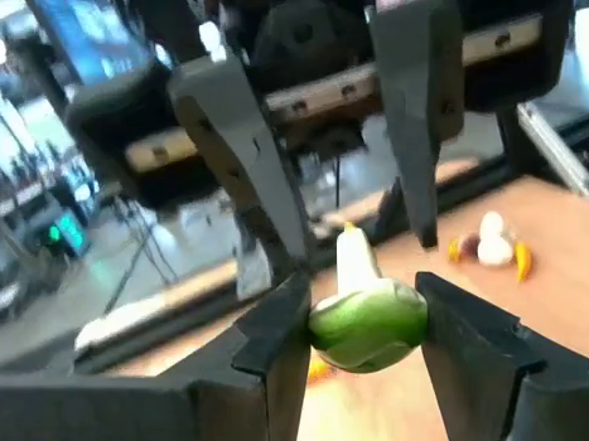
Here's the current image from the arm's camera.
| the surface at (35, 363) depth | 266.5 cm |
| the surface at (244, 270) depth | 61.4 cm |
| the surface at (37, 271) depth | 402.4 cm |
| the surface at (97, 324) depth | 70.4 cm |
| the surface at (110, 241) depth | 454.0 cm |
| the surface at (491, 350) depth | 6.5 cm |
